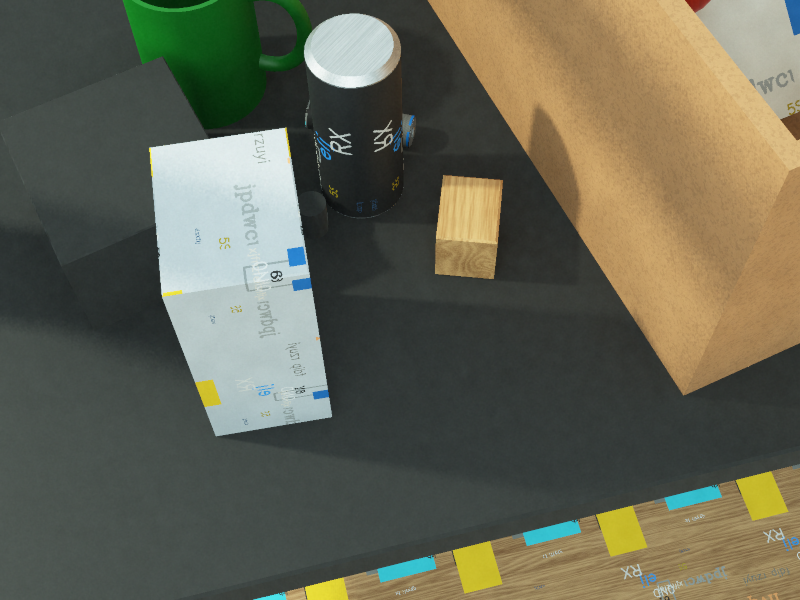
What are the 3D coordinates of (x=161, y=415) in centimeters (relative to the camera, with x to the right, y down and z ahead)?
(-13.8, 6.7, 66.8)

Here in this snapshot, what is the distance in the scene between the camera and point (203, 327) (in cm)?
55.2

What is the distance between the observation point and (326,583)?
4.190 feet

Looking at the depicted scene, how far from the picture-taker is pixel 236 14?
2.301 ft

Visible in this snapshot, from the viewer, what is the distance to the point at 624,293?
0.694 meters

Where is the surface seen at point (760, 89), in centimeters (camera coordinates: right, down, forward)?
(21.7, -12.7, 69.8)

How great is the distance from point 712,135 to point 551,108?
0.577ft

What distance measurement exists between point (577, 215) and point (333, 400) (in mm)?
190

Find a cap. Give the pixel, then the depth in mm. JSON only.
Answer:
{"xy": [313, 214], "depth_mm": 705}

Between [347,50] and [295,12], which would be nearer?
[347,50]

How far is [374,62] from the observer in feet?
2.043

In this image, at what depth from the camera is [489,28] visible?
73.4 cm

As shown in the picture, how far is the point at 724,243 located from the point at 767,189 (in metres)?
0.058

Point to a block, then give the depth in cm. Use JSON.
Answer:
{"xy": [468, 226], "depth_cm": 67.9}

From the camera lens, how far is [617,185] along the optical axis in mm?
644

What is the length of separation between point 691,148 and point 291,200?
19.1cm

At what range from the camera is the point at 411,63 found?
79.7 cm

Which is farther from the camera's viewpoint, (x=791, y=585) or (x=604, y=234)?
(x=791, y=585)
